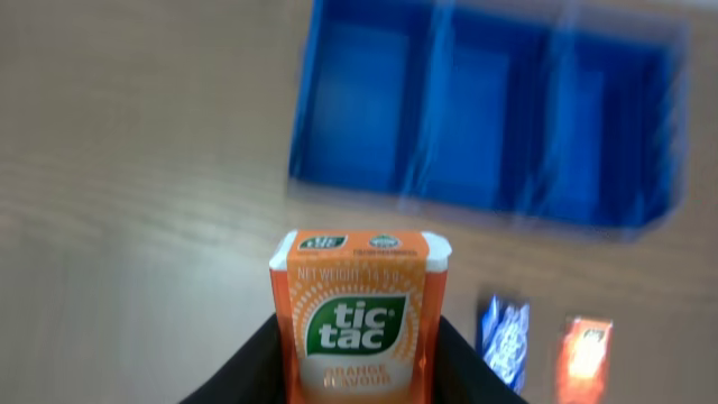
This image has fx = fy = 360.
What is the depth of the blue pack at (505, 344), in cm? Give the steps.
Real span ≈ 4.5 cm
Opposite edges: (476, 342), (527, 346)
Span in the image = √((527 − 476)² + (346 − 342)²) = 51 px
Depth = focal length × real span ÷ span in the image = 360 × 4.5 ÷ 51 = 31.8 cm
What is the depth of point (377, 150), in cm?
33.7
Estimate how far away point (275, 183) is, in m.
0.327
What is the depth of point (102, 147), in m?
0.310
